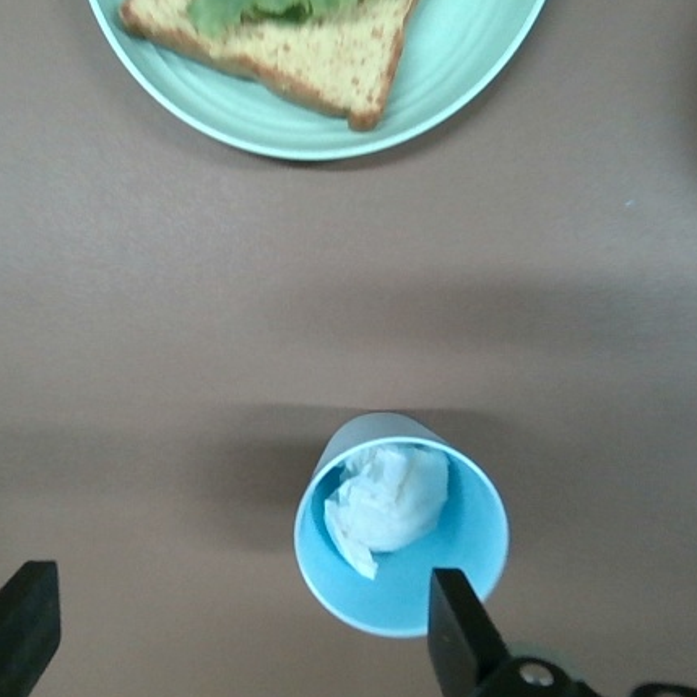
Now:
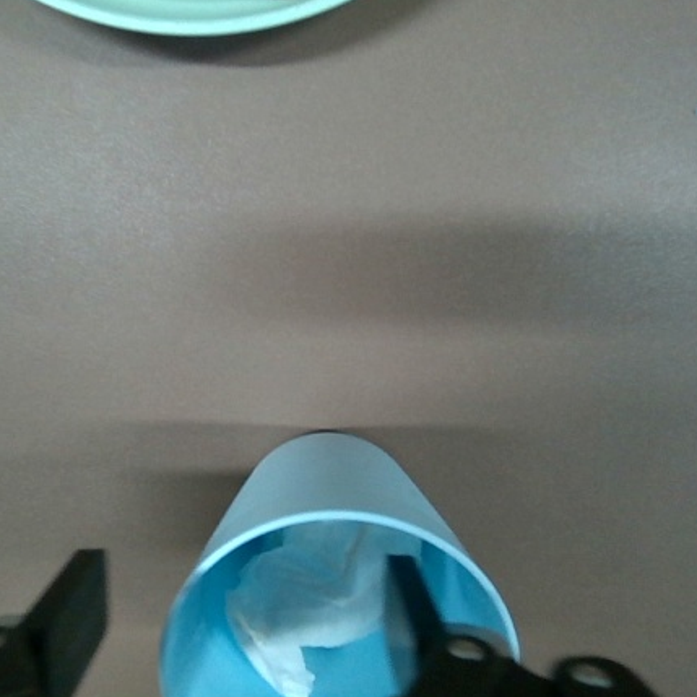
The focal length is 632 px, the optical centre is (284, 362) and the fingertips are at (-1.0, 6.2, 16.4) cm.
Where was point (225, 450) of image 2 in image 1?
[309, 423]
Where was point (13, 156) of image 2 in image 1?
[178, 226]
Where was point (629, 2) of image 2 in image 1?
[581, 134]
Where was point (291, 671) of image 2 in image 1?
[364, 559]
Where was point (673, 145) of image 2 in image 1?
[611, 224]
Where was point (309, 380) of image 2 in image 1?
[370, 377]
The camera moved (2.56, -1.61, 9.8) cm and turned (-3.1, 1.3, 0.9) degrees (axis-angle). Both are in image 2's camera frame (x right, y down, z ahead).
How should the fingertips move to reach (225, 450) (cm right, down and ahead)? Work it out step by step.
Same point in image 1: (309, 423)
Lens distortion: small
Corrected for the turn = (309, 423) rotated by (3.1, -1.3, -0.9) degrees = (295, 388)
Shift in x = 295 - 225 = 70 px
Pixels from centre = 295 - 284 = 11 px
Depth = (focal length · move right - pixels from centre · move ahead) / shift = (632 · 2.56 - 11 · 9.8) / 70 = (1617.92 - 107.8) / 70 = 1510.12 / 70 = 21.6 cm
Right of the camera = (x - centre x) · depth / focal length = (225 - 284) · 21.6 / 632 = -2.0 cm
Down from the camera = (y - centre y) · depth / focal length = (450 - 362) · 21.6 / 632 = 3.0 cm
From the fingertips = (right, down, depth) - fingertips = (-2.0, 3.0, 21.6) - (-1.0, 6.2, 16.4) = (-1.0, -3.2, 5.2) cm
Between the fingers? no
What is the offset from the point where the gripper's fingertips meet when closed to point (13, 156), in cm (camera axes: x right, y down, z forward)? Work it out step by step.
Same point in image 1: (178, 226)
Lens distortion: small
Corrected for the turn = (178, 226) rotated by (3.1, -1.3, -0.9) degrees = (159, 191)
Shift in x = 159 - 13 = 146 px
Pixels from centre = 159 - 284 = -125 px
Depth = (focal length · move right - pixels from centre · move ahead) / shift = (632 · 2.56 - (-125) · 9.8) / 146 = (1617.92 - (-1225)) / 146 = 2842.92 / 146 = 19.5 cm
Right of the camera = (x - centre x) · depth / focal length = (13 - 284) · 19.5 / 632 = -8.4 cm
Down from the camera = (y - centre y) · depth / focal length = (156 - 362) · 19.5 / 632 = -6.4 cm
From the fingertips = (right, down, depth) - fingertips = (-8.4, -6.4, 19.5) - (-1.0, 6.2, 16.4) = (-7.4, -12.6, 3.1) cm
Between the fingers? no
